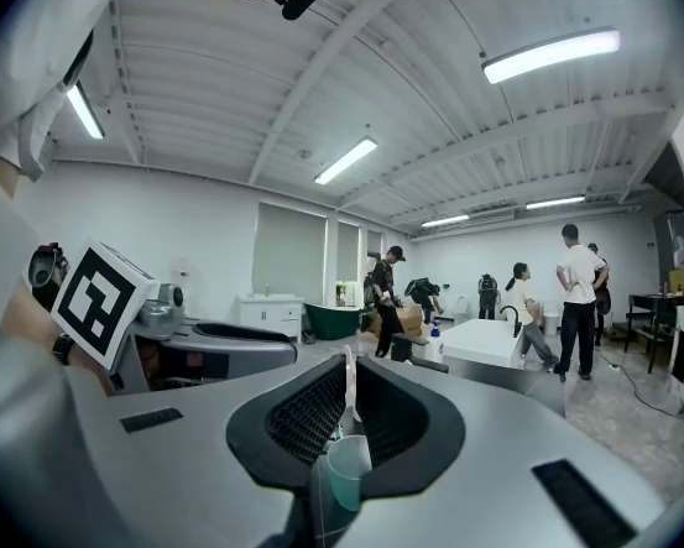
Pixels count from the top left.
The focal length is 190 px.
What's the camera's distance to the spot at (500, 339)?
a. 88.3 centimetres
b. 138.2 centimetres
b. 138.2 centimetres

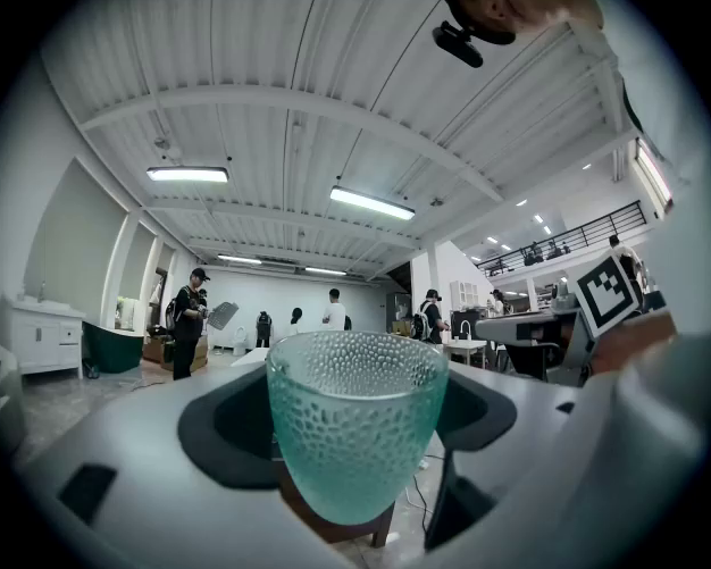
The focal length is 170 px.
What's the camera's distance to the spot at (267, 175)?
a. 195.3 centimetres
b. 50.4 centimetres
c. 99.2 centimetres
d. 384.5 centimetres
a. 195.3 centimetres

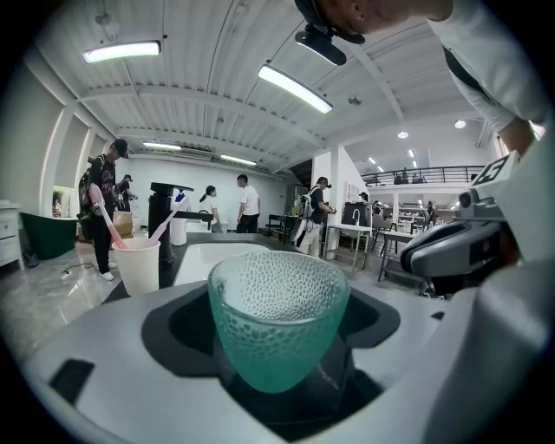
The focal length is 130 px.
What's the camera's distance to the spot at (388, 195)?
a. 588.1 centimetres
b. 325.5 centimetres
a. 588.1 centimetres

